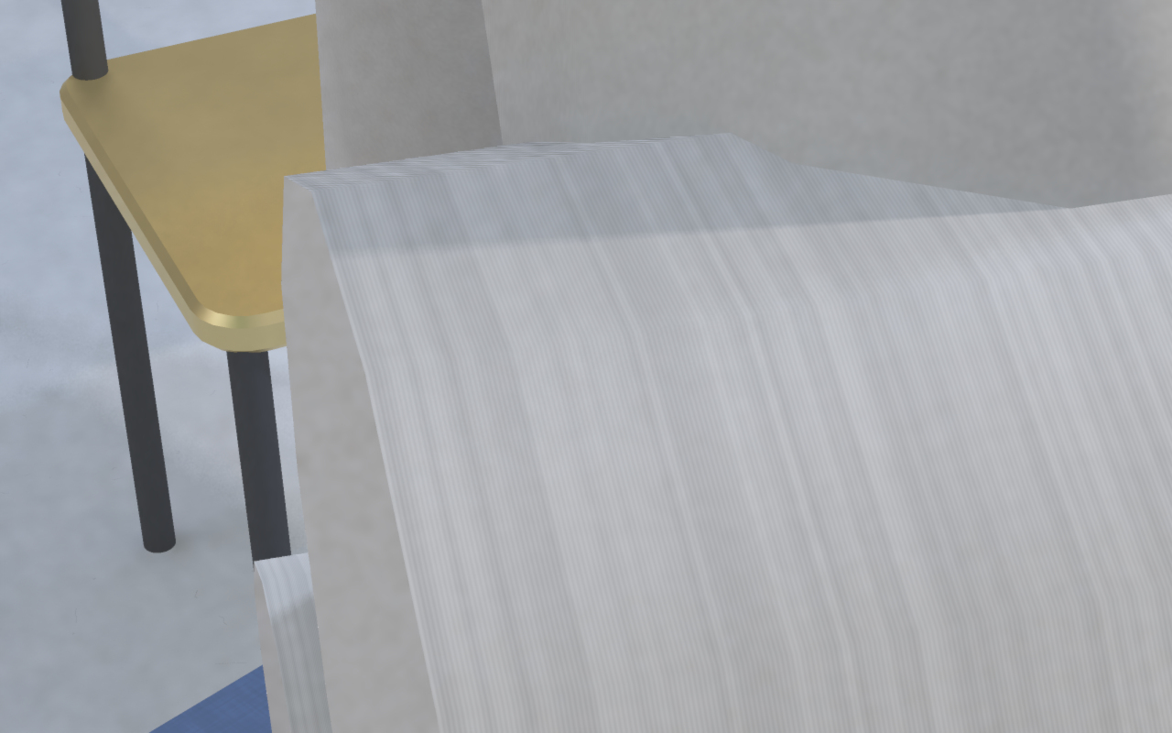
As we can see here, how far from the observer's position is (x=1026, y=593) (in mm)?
171

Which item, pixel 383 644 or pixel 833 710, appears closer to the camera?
pixel 833 710

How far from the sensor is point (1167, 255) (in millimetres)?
185

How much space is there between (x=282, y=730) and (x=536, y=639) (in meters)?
0.44

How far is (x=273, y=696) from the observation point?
2.042 feet

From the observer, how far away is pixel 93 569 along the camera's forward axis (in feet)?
7.83

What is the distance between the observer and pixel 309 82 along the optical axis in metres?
2.13

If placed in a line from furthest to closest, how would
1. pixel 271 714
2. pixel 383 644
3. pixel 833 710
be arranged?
pixel 271 714, pixel 383 644, pixel 833 710

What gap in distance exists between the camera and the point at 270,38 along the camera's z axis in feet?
7.21

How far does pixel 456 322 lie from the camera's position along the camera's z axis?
0.592 feet

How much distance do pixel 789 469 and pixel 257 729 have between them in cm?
66.7

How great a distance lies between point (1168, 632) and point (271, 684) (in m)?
0.47

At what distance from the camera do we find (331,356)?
0.20 meters

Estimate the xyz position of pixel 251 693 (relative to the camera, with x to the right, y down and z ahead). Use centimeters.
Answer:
(-10.1, 9.8, 83.8)

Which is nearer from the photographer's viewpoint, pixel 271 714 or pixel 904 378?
pixel 904 378

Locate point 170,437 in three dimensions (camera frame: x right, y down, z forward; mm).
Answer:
(-381, 65, 2548)

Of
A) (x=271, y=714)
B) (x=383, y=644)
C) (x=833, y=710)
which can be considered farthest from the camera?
(x=271, y=714)

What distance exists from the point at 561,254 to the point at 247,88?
6.461 feet

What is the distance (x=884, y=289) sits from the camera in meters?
0.18

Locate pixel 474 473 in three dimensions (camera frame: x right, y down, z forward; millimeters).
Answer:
(-7, 7, 173)

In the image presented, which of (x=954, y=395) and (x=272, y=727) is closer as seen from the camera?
(x=954, y=395)

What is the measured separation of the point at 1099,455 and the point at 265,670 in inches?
18.92

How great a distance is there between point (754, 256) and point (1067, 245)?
2.1 cm
